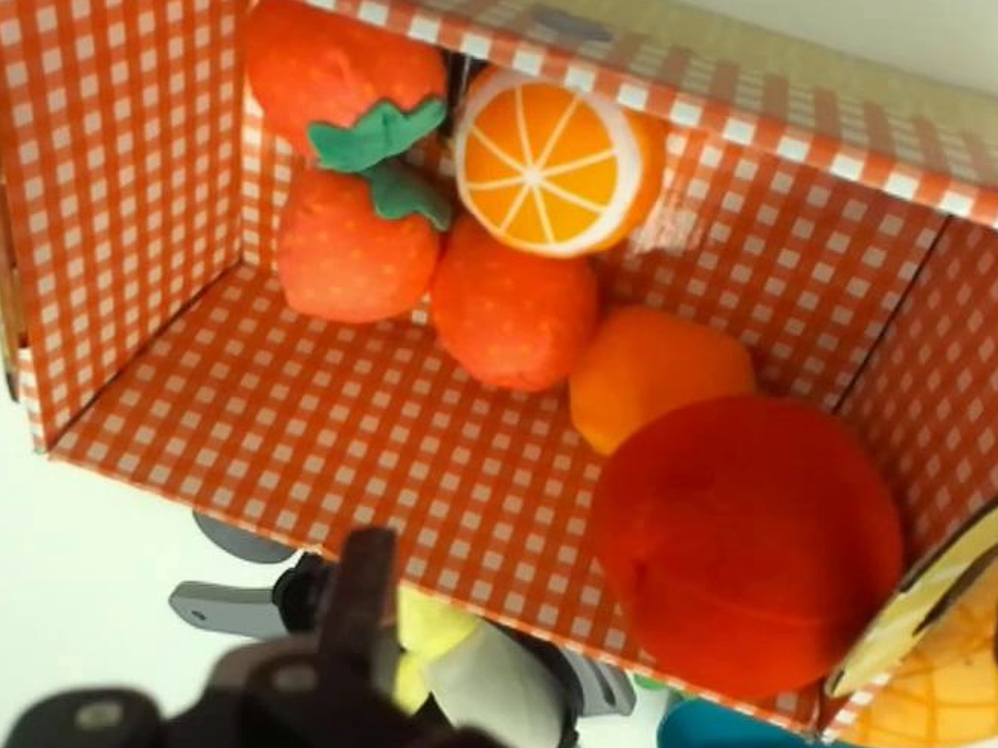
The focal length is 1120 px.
Q1. Width of the round red-orange plush toy at 748,542 please. Measure in cm.
A1. 7.4

Q2. Is the round red-orange plush toy at 748,542 or is the small orange toy at 664,368 the farther one from the camera?
A2. small orange toy

Q3. distance from the orange slice toy at 550,162 to the box at 107,162? Measure in cm.
A3. 12.4

Q4. What is the depth value of the orange slice toy at 550,162? Measure in cm.
A4. 29.2

